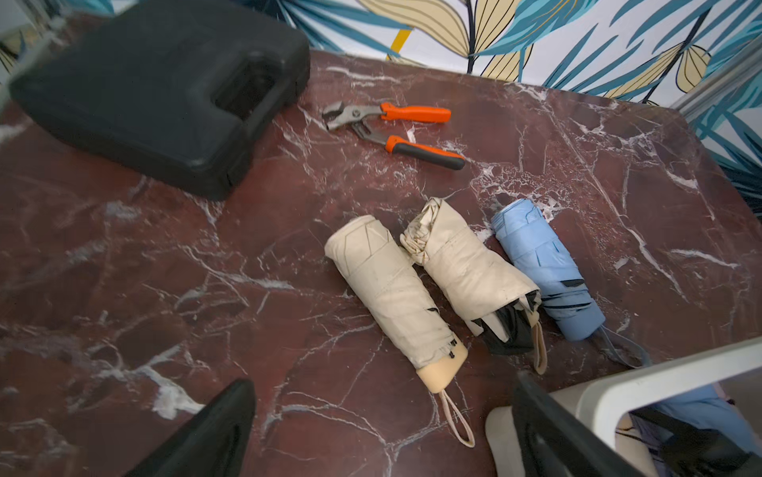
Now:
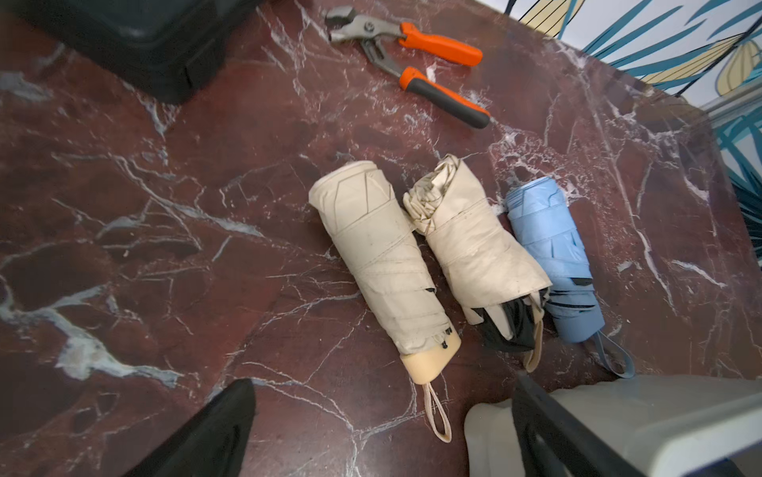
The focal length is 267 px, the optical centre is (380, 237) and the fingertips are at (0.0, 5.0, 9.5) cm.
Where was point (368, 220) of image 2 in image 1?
[372, 261]
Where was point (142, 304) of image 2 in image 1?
[209, 355]
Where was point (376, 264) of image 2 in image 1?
[383, 295]
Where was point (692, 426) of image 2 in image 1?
[640, 377]
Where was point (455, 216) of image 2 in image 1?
[443, 246]
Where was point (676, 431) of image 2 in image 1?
[623, 382]
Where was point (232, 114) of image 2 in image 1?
[261, 199]
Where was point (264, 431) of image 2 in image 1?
[311, 450]
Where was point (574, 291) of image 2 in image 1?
[566, 293]
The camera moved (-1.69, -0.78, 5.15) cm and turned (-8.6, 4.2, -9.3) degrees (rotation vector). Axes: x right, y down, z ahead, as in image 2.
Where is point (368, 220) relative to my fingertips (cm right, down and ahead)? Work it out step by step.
In image 1: (372, 261)
Lens distortion: small
With the camera's turn undone = (372, 261) rotated by (8.6, -4.2, 9.3) degrees = (352, 218)
Disparity in x = 352 - 368 = -16 px
Pixels from centre = 352 - 380 = -28 px
Depth = (focal length * move right - pixels from centre * move ahead) / disparity = (267 * (-1.69) - (-28) * 5.15) / (-16) = (-451.23 - (-144.2)) / (-16) = -307.03 / (-16) = 19.2 cm
Right of the camera = (x - centre x) * depth / focal length = (368 - 380) * 19.2 / 267 = -0.9 cm
Down from the camera = (y - centre y) * depth / focal length = (220 - 237) * 19.2 / 267 = -1.2 cm
From the fingertips = (right, down, depth) - fingertips = (-0.9, -1.2, 19.2) - (0.0, 5.0, 9.5) = (-0.9, -6.2, 9.7) cm
Between the fingers? no
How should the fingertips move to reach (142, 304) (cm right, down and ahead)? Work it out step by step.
In image 1: (209, 355)
Lens distortion: small
With the camera's turn undone = (209, 355) rotated by (8.6, -4.2, 9.3) degrees = (175, 285)
Disparity in x = 175 - 142 = 33 px
Pixels from centre = 175 - 380 = -205 px
Depth = (focal length * move right - pixels from centre * move ahead) / disparity = (267 * (-1.69) - (-205) * 5.15) / 33 = (-451.23 - (-1055.75)) / 33 = 604.52 / 33 = 18.3 cm
Right of the camera ~ -16.3 cm
Down from the camera ~ 4.4 cm
From the fingertips = (right, down, depth) - fingertips = (-16.3, 4.4, 18.3) - (0.0, 5.0, 9.5) = (-16.3, -0.6, 8.8) cm
Between the fingers? no
